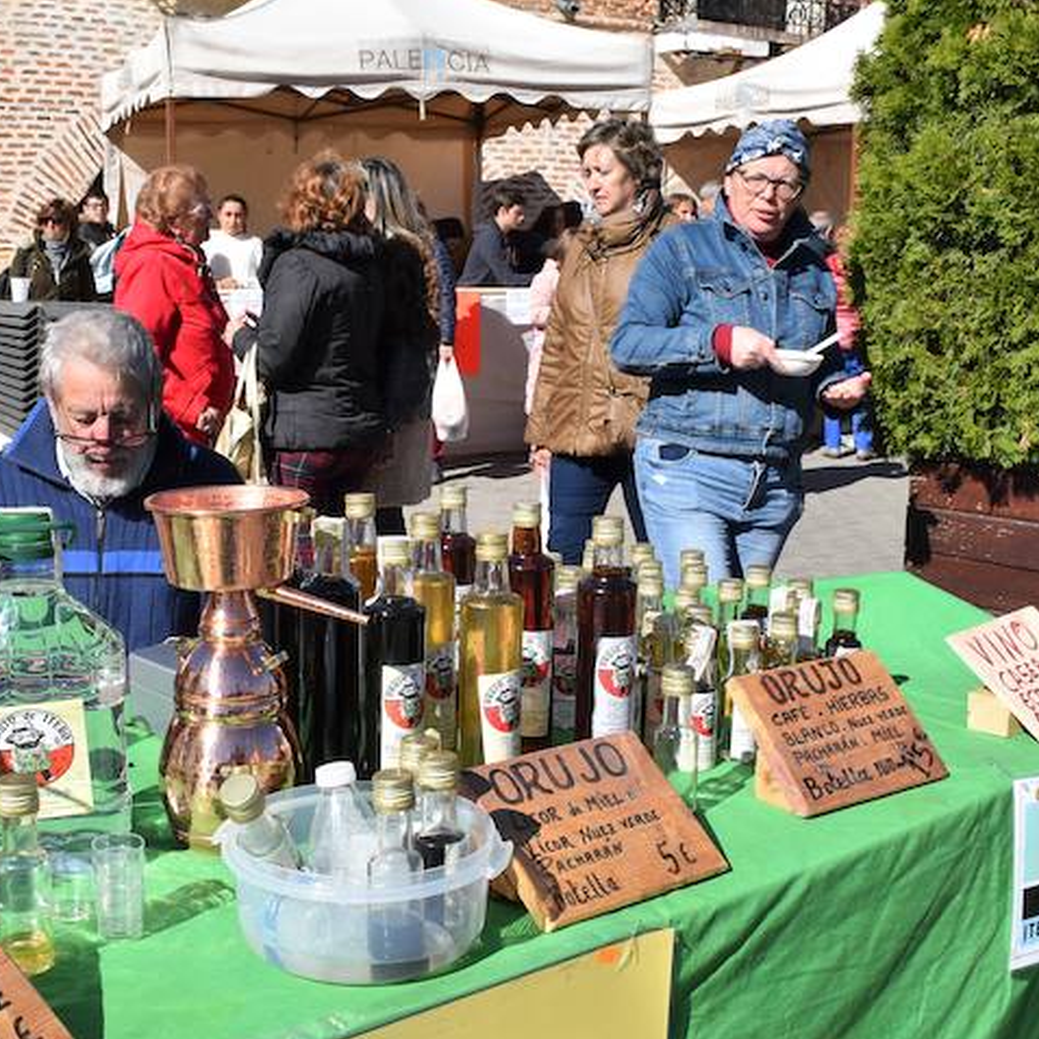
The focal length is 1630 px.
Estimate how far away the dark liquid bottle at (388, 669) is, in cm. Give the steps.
Edges: (392, 539), (392, 765)
Real size ≈ 27.7 cm
Size in the image = 765 - 539 = 226 px
Distance from the camera = focal length × real size / size in the image = 1630 × 27.7 / 226 = 199.8 cm
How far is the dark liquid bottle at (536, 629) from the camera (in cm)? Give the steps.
Edges: (531, 506), (531, 749)
Real size ≈ 34.1 cm
Size in the image = 749 - 506 = 243 px
Distance from the camera = focal length × real size / size in the image = 1630 × 34.1 / 243 = 228.7 cm
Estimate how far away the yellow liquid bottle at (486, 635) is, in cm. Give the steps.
Edges: (494, 533), (488, 765)
Real size ≈ 30.2 cm
Size in the image = √((494 - 488)² + (765 - 533)²) = 232 px
Distance from the camera = focal length × real size / size in the image = 1630 × 30.2 / 232 = 212.2 cm
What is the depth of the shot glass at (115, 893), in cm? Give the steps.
Edges: (115, 834), (122, 940)
Real size ≈ 11.3 cm
Size in the image = √((122 - 115)² + (940 - 834)²) = 106 px
Distance from the camera = focal length × real size / size in the image = 1630 × 11.3 / 106 = 173.8 cm
